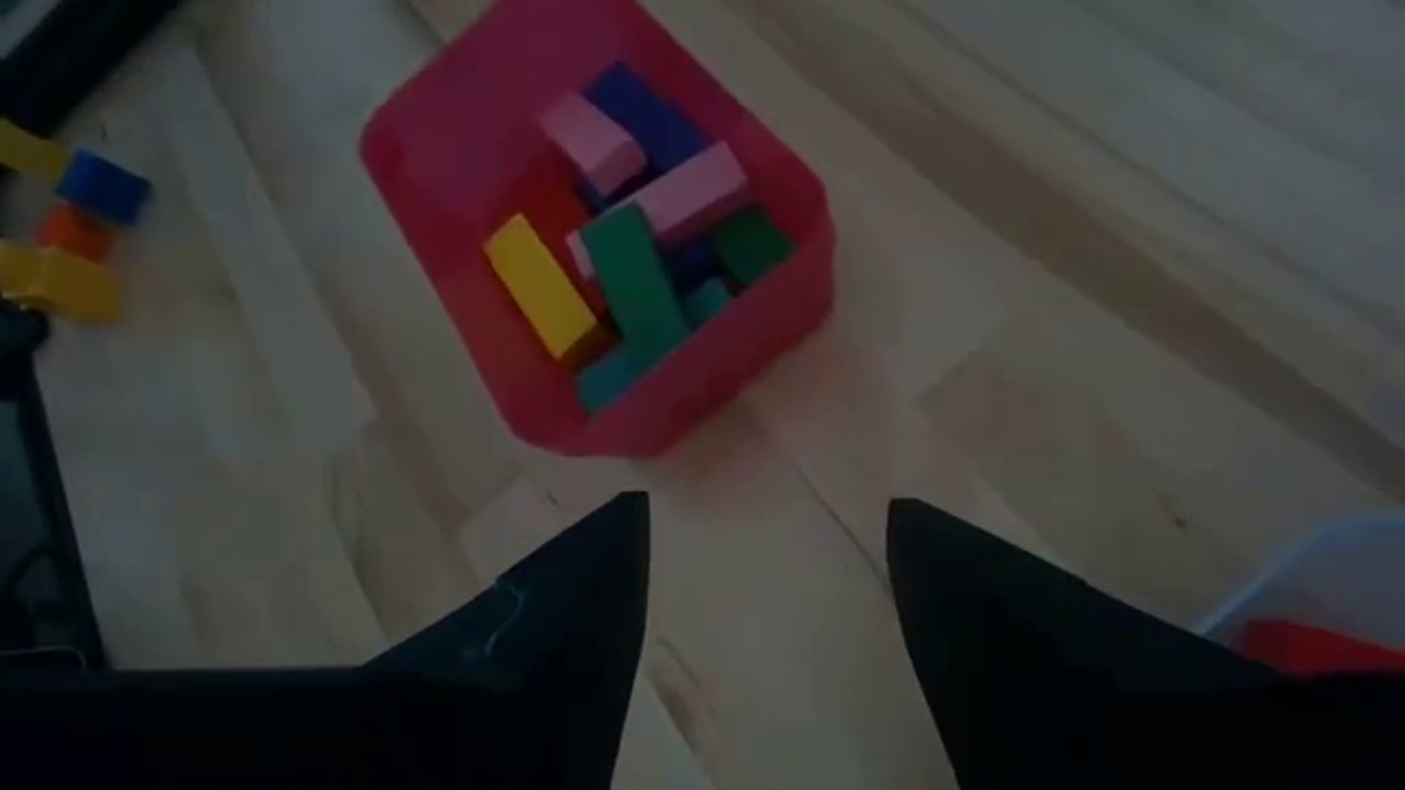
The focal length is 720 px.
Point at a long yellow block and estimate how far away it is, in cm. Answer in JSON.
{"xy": [534, 277], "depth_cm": 31.0}
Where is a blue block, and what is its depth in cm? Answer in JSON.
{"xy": [99, 187], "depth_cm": 44.2}
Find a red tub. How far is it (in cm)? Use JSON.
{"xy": [462, 161], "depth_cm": 33.1}
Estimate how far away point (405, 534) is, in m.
0.318
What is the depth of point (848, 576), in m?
0.249
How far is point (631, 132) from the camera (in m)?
0.308
